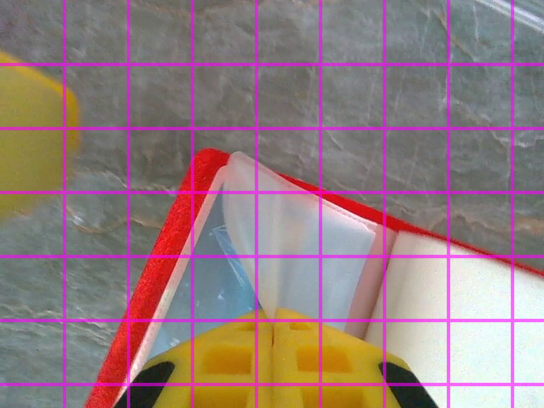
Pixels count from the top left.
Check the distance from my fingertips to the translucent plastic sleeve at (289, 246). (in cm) 3.0
